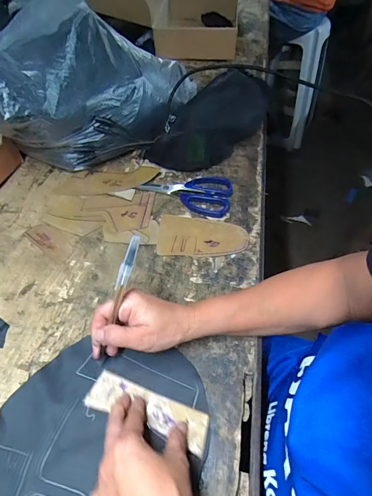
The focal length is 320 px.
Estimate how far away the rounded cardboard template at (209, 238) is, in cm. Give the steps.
Opposite edges: (157, 235), (249, 237)
Physical size ≈ 13.9 cm
Apparent size = √((249 - 157)² + (237 - 235)²) = 92 px
Depth = focal length × physical size / apparent size = 320 × 13.9 / 92 = 48.3 cm
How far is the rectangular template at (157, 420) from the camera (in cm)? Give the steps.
Opposite edges: (91, 387), (206, 440)
Physical size ≈ 13.5 cm
Apparent size = √((206 - 91)² + (440 - 387)²) = 127 px
Depth = focal length × physical size / apparent size = 320 × 13.5 / 127 = 34.0 cm
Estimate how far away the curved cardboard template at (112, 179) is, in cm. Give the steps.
Opposite edges: (53, 189), (156, 175)
Physical size ≈ 17.9 cm
Apparent size = √((156 - 53)² + (189 - 175)²) = 104 px
Depth = focal length × physical size / apparent size = 320 × 17.9 / 104 = 55.1 cm
